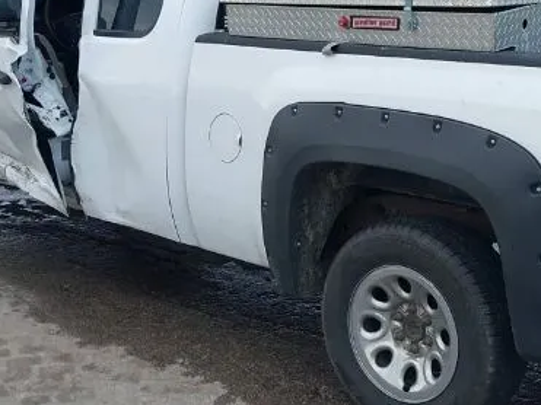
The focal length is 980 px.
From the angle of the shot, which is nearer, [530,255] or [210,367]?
[530,255]

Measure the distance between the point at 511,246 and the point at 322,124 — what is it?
88 centimetres

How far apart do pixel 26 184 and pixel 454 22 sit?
287 centimetres

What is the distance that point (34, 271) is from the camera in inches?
232

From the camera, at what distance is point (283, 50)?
151 inches

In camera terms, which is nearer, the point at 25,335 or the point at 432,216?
the point at 432,216

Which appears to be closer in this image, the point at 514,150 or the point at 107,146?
the point at 514,150

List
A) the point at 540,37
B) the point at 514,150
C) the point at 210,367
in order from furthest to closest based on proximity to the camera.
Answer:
the point at 210,367, the point at 540,37, the point at 514,150

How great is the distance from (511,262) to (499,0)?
3.02ft

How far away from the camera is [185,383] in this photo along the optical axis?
4276 millimetres

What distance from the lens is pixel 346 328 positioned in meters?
3.79

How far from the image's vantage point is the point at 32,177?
538cm

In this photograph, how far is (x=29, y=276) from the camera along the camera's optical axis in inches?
229

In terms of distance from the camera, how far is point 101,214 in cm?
490

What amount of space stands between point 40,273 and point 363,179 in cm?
281

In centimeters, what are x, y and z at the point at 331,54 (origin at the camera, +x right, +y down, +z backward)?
(23, -55, -365)

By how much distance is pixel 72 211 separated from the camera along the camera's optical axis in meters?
5.26

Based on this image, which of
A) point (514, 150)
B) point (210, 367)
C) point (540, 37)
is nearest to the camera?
point (514, 150)

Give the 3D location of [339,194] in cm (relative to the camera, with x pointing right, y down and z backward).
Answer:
(27, -3, -384)

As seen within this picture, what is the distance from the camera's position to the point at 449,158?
3.19 m

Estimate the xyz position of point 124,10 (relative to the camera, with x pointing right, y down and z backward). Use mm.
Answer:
(-670, -891, -4638)

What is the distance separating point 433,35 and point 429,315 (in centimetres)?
102

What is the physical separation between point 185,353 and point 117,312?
69 cm
